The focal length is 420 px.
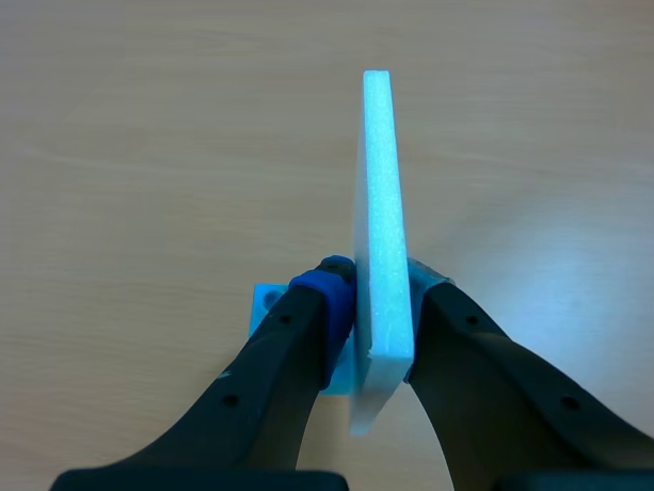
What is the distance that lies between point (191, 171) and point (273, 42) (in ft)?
0.36

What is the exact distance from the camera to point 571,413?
0.06 metres

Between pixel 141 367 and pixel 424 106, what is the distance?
7.58 inches

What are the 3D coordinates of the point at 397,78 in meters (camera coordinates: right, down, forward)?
(0.041, -0.098, 0.247)

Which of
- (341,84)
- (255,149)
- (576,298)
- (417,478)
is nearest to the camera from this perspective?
(417,478)

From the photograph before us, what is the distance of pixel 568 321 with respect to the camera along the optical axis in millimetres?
171

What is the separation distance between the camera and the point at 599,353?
0.538ft

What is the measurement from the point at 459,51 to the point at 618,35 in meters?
0.10

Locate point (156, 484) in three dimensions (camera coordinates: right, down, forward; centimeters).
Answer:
(-1.9, 2.6, 4.5)

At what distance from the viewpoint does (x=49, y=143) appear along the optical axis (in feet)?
0.76

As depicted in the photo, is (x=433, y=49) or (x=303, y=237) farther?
(x=433, y=49)

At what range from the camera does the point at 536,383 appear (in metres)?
0.07

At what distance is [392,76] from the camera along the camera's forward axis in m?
0.25

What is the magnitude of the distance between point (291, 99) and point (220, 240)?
97mm

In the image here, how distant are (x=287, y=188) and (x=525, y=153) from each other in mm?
123

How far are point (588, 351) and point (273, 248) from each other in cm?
13.9

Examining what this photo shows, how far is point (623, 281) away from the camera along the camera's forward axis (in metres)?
0.18

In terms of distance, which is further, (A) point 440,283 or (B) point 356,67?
(B) point 356,67

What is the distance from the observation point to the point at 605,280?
0.18 meters

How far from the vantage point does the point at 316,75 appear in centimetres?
25.0

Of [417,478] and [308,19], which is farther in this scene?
[308,19]

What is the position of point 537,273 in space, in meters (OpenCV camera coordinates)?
(0.092, 0.012, 0.181)

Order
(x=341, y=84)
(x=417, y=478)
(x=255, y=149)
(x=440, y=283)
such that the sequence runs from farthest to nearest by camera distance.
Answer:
(x=341, y=84) → (x=255, y=149) → (x=417, y=478) → (x=440, y=283)
